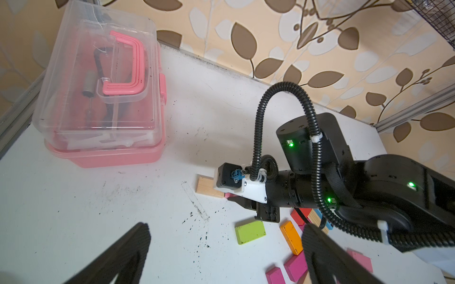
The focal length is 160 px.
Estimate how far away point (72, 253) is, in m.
0.232
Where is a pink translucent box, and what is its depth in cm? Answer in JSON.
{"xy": [103, 98], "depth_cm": 22.7}
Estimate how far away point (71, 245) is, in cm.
23.5
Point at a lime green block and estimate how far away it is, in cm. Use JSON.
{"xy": [250, 232], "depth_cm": 32.0}
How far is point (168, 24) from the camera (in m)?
0.471
